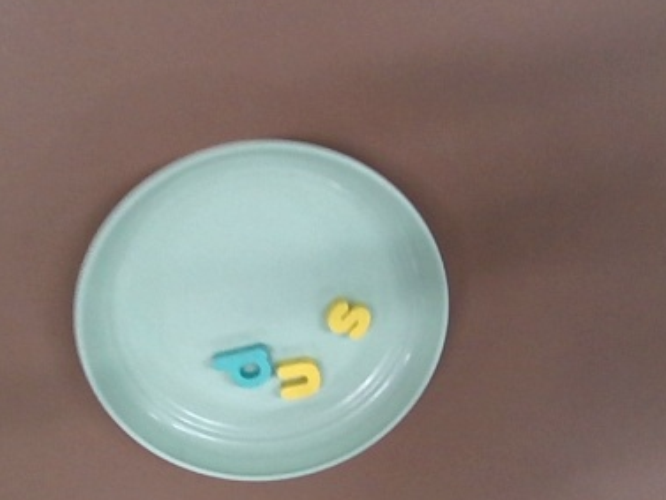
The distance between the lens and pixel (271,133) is 35.3 centimeters.
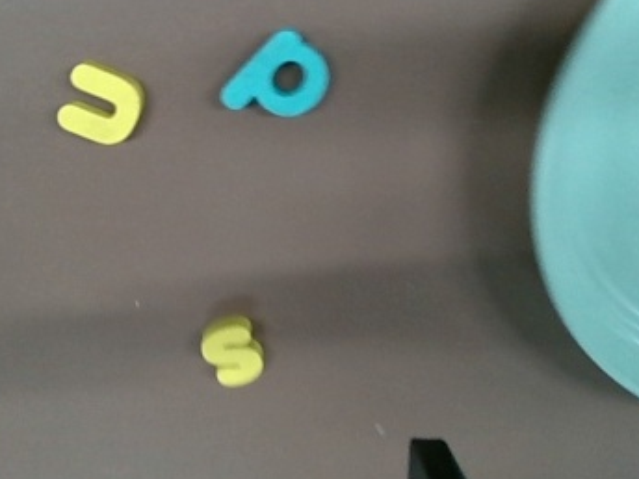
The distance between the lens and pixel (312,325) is 27.1 centimeters.
